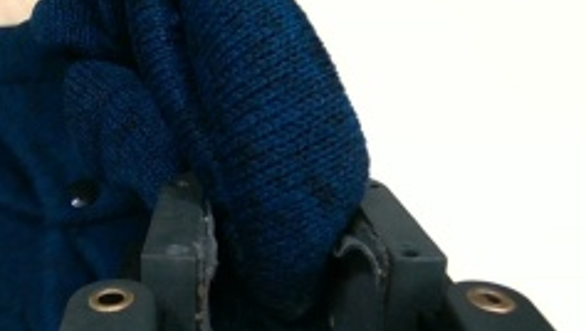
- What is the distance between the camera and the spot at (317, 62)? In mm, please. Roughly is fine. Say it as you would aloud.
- Ninety millimetres
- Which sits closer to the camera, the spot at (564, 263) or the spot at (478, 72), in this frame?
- The spot at (564, 263)
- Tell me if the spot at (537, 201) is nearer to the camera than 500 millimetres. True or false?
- True
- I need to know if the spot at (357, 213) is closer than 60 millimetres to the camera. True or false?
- False
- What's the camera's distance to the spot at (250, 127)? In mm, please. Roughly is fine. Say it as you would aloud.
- Eighty-seven millimetres
